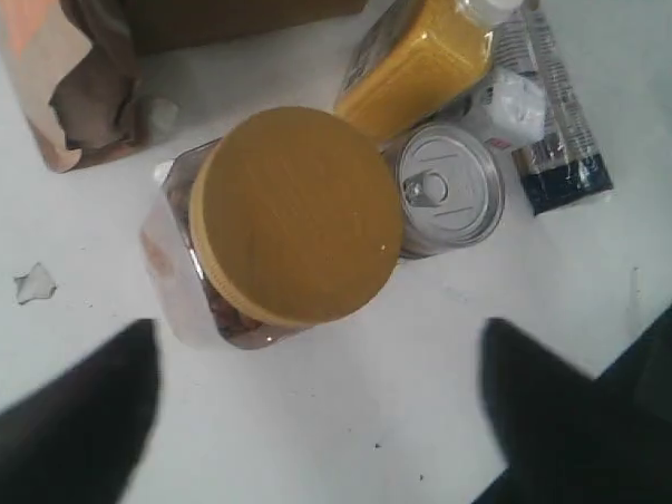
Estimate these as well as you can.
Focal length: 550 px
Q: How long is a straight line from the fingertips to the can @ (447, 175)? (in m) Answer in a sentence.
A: Measured from the fingertips, the can @ (447, 175) is 0.220 m away.
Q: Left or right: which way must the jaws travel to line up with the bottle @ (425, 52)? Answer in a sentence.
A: Relative to the gripper, the bottle @ (425, 52) is on the right.
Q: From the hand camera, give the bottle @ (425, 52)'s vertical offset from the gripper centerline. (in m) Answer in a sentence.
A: In the gripper's frame, the bottle @ (425, 52) sits relative to its pointing line, up or down, at 0.045 m up.
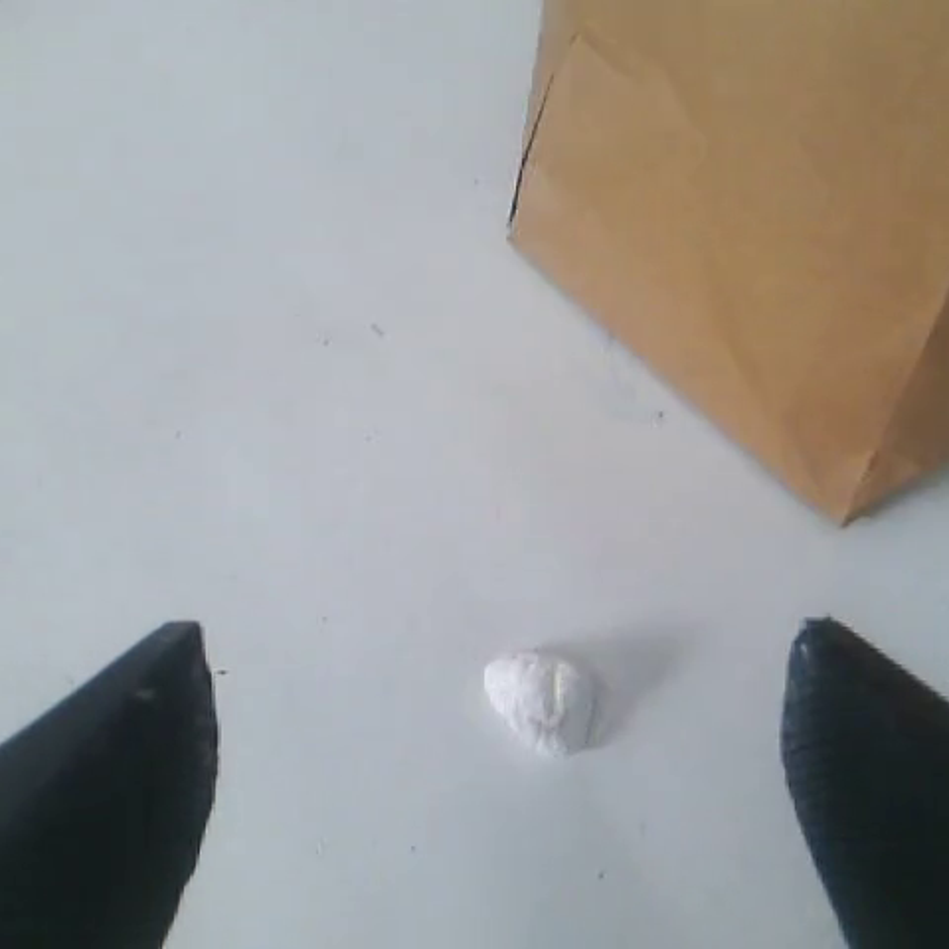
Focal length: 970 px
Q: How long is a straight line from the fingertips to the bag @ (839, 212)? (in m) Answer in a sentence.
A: Measured from the fingertips, the bag is 0.133 m away.
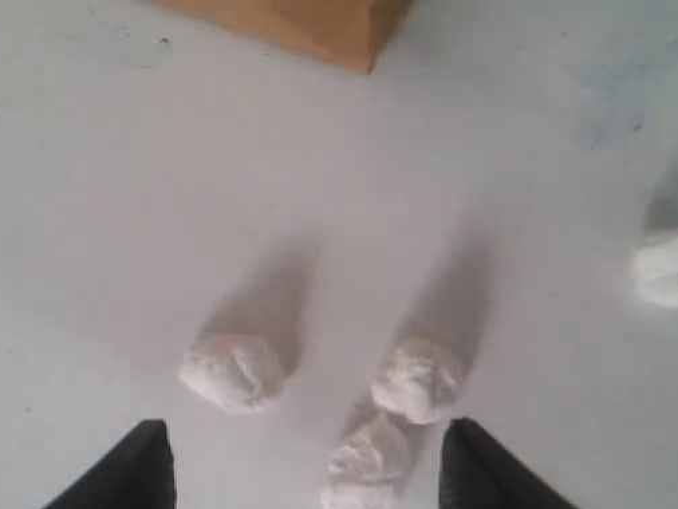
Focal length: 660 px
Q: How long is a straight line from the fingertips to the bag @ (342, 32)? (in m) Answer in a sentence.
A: Measured from the fingertips, the bag @ (342, 32) is 0.106 m away.
